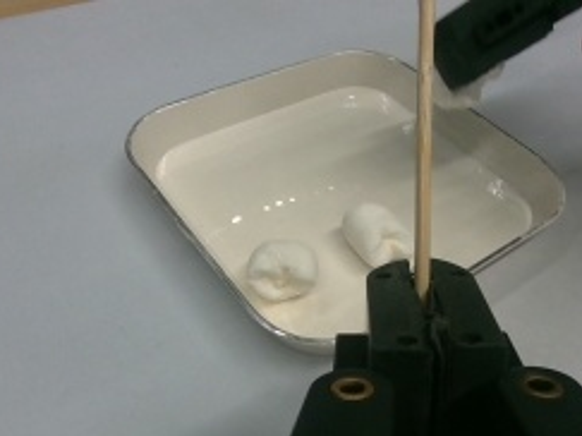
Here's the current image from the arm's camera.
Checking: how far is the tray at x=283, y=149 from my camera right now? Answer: Roughly 0.252 m from the viewpoint.
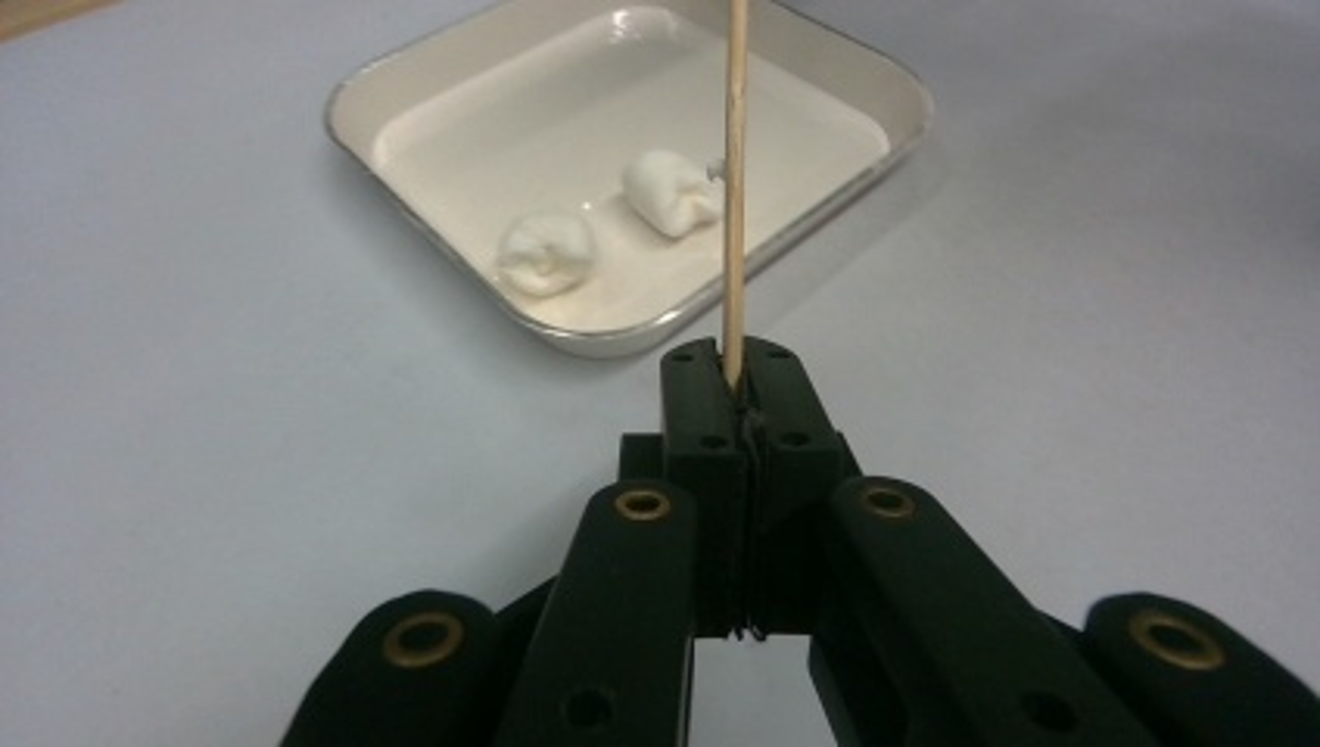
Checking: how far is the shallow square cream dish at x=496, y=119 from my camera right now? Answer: Roughly 0.235 m from the viewpoint.
